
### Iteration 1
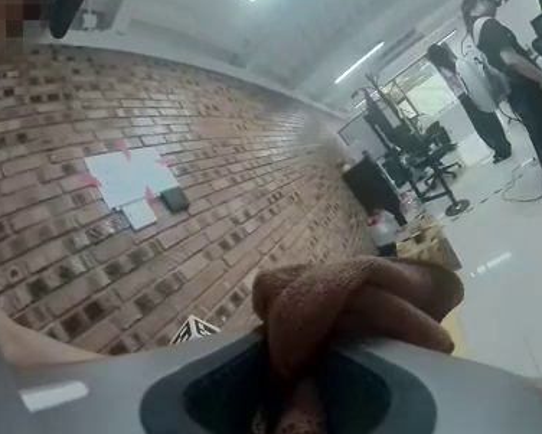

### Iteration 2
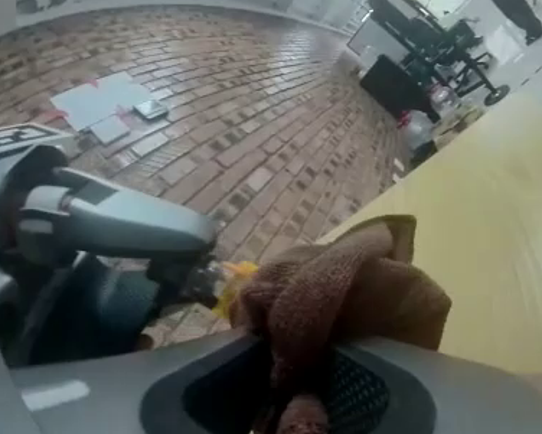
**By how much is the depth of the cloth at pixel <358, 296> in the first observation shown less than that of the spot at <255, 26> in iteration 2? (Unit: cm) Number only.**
146

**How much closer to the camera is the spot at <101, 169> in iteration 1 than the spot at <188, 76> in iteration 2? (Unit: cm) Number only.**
16

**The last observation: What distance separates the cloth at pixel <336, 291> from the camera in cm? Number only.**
8

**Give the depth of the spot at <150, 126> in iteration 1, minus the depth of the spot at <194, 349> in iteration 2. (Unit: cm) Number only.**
81

